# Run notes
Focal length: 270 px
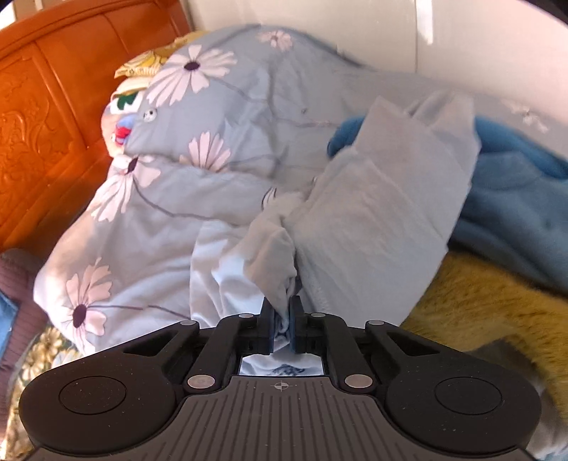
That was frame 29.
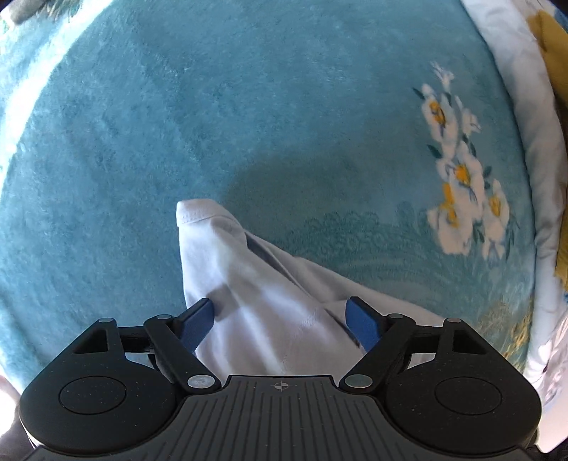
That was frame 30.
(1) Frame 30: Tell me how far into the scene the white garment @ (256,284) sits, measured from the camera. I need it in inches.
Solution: 5.6
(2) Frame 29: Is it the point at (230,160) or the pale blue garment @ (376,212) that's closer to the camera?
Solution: pale blue garment @ (376,212)
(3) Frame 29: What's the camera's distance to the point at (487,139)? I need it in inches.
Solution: 6.4
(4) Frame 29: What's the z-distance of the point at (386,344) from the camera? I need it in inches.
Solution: 3.0
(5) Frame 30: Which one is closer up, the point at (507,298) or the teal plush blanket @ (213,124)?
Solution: teal plush blanket @ (213,124)
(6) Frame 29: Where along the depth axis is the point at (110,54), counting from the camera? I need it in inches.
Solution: 20.6
